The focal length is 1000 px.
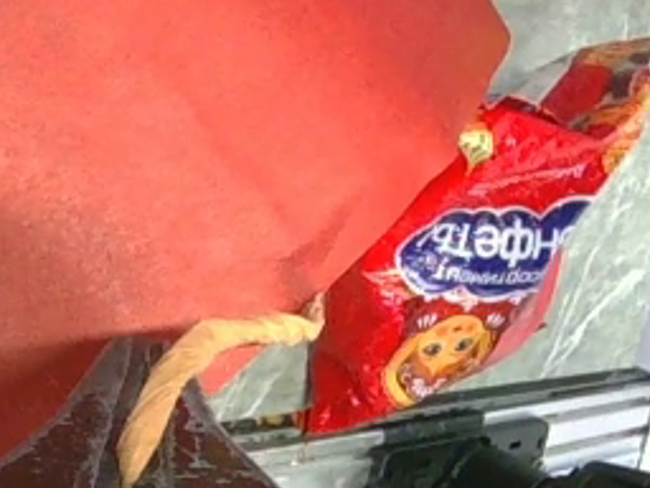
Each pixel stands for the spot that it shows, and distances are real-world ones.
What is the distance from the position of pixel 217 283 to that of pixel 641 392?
0.816 meters

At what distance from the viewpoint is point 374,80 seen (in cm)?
19.3

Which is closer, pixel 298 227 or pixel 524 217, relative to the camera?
pixel 298 227

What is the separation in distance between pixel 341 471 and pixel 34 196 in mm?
514

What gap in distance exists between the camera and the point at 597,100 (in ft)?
1.801

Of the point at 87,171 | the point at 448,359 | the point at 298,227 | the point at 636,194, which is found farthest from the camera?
the point at 636,194

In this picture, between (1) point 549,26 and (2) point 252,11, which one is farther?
(1) point 549,26

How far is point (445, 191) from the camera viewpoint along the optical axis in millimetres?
497

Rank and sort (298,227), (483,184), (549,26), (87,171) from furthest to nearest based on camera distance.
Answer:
(549,26) → (483,184) → (298,227) → (87,171)

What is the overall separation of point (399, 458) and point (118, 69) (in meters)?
0.540

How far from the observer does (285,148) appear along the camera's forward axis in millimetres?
175

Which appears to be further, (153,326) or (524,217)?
(524,217)

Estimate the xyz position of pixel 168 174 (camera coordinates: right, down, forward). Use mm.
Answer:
(-26, -11, 162)

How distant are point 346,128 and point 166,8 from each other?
1.61 inches

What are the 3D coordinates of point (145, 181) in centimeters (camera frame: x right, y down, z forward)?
(-2.9, -1.0, 16.0)

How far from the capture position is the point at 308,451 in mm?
609

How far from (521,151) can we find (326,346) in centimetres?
15.7

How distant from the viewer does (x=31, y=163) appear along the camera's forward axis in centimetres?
15.0

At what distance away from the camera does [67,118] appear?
15.3 centimetres

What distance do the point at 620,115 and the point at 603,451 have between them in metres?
0.449

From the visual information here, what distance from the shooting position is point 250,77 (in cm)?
17.2

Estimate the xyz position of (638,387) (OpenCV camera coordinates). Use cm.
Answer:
(27.2, 12.6, 91.5)

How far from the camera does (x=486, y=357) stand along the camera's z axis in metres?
0.589
